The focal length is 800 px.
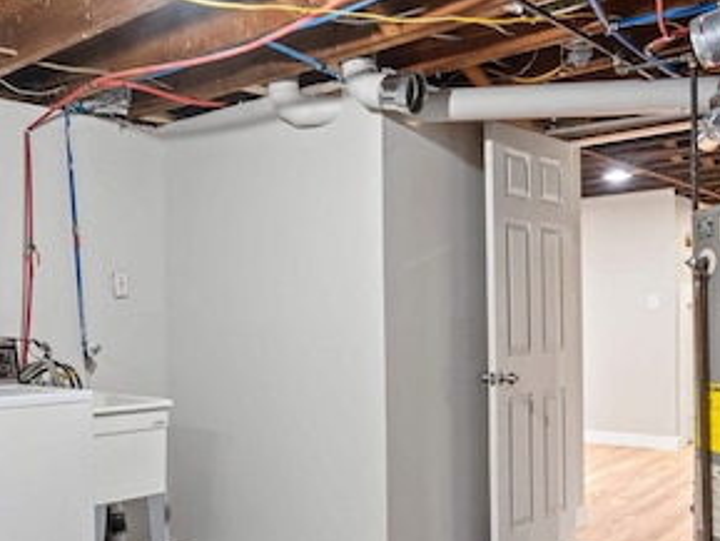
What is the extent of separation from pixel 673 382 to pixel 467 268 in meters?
3.74

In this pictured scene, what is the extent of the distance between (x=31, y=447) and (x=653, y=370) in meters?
5.45

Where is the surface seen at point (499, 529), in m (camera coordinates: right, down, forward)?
(0.57, 1.10, 3.40)

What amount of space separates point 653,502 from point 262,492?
2.59 metres

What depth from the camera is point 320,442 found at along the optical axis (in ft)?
10.8

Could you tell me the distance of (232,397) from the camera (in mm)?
3594

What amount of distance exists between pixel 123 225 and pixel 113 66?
2.75 feet

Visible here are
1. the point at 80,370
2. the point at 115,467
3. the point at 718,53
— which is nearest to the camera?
the point at 718,53

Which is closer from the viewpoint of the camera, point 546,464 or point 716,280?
point 716,280

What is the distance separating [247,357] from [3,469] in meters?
1.28

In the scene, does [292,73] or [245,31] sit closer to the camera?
[245,31]

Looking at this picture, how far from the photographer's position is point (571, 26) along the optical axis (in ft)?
8.93

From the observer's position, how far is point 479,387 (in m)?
3.69

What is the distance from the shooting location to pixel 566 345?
3.97 m

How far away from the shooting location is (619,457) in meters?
6.31

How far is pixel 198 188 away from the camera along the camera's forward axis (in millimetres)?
3763

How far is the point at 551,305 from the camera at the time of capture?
12.7 feet

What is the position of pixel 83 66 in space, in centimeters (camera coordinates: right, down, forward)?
(-114, -83, 323)

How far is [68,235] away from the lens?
11.4 feet

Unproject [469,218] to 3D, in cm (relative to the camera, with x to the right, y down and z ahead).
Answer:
(47, -22, 366)

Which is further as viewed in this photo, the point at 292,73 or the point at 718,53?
the point at 292,73

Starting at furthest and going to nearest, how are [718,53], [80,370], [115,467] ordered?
[80,370], [115,467], [718,53]

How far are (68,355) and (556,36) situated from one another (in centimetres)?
235
